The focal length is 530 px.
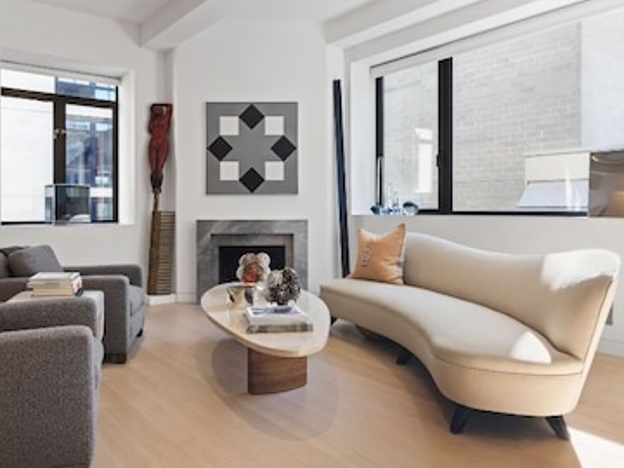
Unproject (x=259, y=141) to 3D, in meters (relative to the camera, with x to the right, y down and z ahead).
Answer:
(-0.60, -1.00, 5.62)

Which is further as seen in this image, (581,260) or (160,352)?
(160,352)

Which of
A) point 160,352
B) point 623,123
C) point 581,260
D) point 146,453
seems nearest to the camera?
point 146,453

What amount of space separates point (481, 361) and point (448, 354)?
6.0 inches

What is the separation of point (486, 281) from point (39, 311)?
267 cm

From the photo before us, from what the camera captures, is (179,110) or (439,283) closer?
(439,283)

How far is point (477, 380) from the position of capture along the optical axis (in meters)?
2.46

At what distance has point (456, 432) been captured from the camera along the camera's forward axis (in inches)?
98.9

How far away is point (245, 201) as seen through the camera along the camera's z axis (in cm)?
564

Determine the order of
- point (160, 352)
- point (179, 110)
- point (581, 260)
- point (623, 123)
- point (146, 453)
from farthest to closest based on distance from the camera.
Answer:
point (179, 110), point (623, 123), point (160, 352), point (581, 260), point (146, 453)

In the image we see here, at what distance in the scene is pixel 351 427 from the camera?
8.30ft

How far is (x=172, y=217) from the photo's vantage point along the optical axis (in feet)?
18.1

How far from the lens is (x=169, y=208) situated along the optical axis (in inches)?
221

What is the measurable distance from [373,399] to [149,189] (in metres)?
3.69

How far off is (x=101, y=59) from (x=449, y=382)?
4.64 meters

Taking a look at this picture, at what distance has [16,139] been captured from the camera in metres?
5.03

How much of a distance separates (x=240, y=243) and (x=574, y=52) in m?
3.48

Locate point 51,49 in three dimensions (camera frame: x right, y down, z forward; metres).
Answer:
(-2.59, -1.83, 4.88)

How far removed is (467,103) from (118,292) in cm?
382

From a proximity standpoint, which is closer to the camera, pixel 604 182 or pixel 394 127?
pixel 604 182

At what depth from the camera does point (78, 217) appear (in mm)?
5374

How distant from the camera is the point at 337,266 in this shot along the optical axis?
19.5 ft

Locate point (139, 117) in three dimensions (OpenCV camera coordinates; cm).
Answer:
(-189, -128, 550)
